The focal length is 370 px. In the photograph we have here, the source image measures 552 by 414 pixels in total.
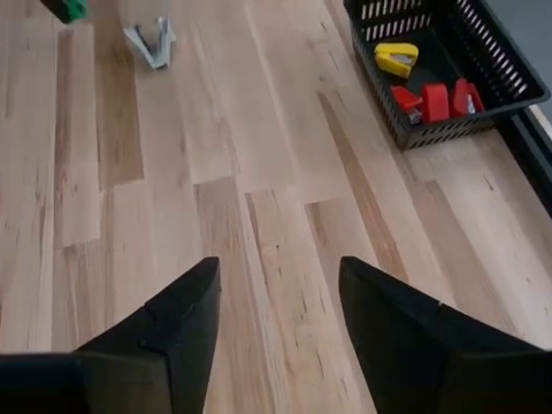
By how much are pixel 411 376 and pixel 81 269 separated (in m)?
0.303

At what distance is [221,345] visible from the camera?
27.7 centimetres

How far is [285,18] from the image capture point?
411 millimetres

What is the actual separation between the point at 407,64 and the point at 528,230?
0.177 metres

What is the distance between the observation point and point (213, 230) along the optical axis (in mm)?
314

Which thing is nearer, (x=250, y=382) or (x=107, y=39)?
(x=250, y=382)

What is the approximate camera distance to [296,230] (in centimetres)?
31.1

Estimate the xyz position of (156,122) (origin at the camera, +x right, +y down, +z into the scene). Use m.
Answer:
(-0.119, -0.084, 0.363)

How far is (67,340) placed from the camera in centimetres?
28.2

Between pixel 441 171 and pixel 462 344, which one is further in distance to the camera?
pixel 441 171

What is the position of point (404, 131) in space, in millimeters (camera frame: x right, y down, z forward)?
(104, -62, 312)

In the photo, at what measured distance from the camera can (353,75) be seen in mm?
374

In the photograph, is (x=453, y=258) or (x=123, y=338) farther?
(x=453, y=258)

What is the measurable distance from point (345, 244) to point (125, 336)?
0.257m

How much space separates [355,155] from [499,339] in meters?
0.284

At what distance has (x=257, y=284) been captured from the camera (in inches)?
11.59

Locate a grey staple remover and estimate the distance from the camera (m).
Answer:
[152, 45], 0.407 m

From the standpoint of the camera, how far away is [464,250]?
0.982 ft
